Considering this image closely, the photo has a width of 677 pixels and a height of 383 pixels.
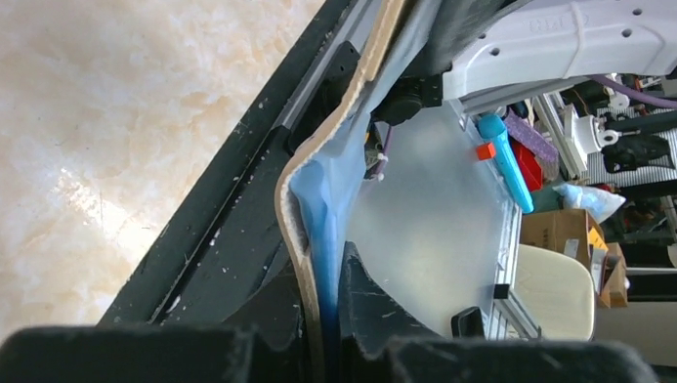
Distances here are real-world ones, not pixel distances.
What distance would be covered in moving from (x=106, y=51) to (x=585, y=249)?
3.11 m

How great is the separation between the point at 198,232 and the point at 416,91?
0.24 meters

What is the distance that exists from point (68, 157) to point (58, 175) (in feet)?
0.05

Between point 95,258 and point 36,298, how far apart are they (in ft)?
0.14

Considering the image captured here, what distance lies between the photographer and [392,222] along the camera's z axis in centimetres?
55.6

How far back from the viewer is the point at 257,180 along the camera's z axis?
40.2 centimetres

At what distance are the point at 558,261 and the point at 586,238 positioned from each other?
176.3 cm

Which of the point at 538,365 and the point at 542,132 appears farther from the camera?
the point at 542,132

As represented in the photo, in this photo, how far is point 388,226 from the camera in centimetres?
55.0

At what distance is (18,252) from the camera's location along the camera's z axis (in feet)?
0.82

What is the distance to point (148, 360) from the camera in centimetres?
3.1

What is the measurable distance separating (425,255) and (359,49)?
301 millimetres

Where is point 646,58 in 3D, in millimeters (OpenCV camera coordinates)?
(254, -110, 355)

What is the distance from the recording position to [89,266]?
280 millimetres

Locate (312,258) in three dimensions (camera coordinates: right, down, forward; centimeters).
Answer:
(-0.6, 1.4, 9.1)

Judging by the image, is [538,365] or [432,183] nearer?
[538,365]

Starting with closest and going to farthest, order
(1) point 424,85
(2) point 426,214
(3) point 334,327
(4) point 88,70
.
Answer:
1. (3) point 334,327
2. (4) point 88,70
3. (1) point 424,85
4. (2) point 426,214

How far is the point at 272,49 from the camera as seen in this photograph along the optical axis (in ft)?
1.48

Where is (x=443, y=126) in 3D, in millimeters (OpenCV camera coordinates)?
(177, -110, 724)

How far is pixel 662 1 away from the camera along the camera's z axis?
35.1 centimetres

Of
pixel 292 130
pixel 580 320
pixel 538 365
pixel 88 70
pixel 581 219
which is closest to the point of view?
pixel 538 365

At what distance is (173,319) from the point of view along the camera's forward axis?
0.32 meters

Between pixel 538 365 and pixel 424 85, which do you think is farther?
pixel 424 85
